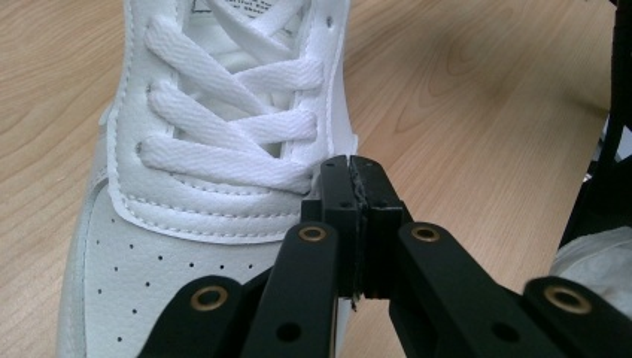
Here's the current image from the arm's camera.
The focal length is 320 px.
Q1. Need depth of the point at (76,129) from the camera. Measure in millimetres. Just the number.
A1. 147

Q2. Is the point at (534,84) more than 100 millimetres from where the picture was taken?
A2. Yes.

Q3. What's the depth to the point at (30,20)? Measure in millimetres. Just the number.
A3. 159

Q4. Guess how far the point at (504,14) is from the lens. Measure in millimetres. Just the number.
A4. 288

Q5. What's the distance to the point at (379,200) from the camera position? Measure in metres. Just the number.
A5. 0.082

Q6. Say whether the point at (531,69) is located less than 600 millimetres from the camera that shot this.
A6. Yes.

